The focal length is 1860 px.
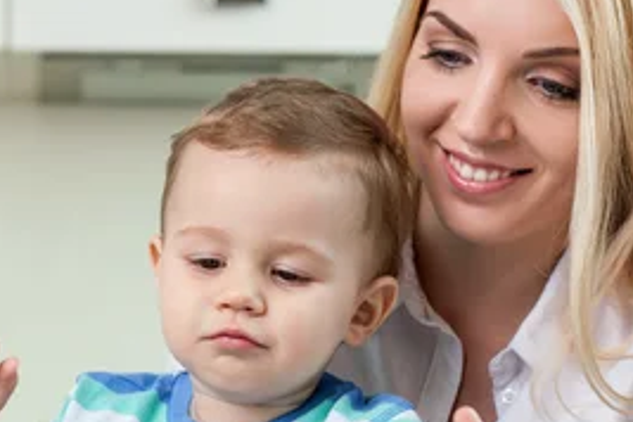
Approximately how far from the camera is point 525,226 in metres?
1.44

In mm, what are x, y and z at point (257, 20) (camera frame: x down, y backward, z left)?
(-307, -3016, 96)

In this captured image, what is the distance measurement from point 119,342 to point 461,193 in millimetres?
1899

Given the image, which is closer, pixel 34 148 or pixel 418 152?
pixel 418 152

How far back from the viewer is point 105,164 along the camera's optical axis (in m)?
3.31

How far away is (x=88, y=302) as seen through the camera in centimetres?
327

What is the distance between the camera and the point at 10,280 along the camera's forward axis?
10.7ft

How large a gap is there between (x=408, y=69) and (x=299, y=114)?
307 millimetres

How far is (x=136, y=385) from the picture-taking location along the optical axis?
1251 millimetres

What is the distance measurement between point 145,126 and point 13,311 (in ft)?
1.33

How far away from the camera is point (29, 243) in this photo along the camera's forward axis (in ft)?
10.8

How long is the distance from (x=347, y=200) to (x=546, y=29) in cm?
30

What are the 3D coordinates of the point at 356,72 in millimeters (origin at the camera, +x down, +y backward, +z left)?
(-234, -3163, -68)

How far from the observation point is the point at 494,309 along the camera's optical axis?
159cm

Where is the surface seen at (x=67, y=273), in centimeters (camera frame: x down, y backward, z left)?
(11, -327, 44)

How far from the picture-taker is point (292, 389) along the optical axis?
1158 mm

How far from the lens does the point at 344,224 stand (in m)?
1.18

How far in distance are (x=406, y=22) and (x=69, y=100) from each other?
71.0 inches

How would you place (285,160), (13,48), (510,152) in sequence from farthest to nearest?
1. (13,48)
2. (510,152)
3. (285,160)

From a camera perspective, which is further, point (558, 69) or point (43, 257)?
point (43, 257)

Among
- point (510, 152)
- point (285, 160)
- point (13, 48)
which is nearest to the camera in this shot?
point (285, 160)

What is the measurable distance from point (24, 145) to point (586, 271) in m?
2.03

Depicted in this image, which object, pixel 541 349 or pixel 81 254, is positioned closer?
pixel 541 349
